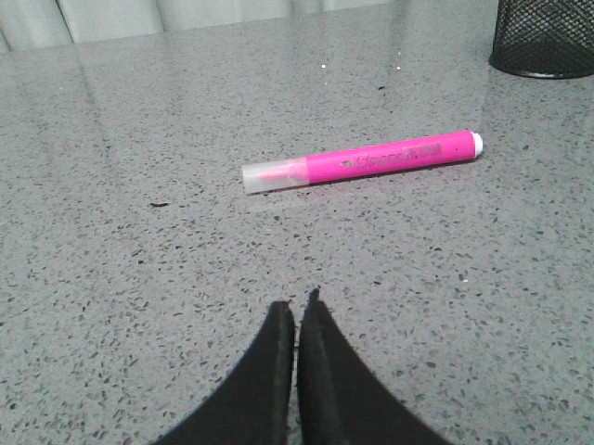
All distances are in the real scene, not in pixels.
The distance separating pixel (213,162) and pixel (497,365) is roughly 19.2 cm.
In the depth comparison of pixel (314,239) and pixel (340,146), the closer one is pixel (314,239).
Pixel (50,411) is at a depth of 15.4 cm.
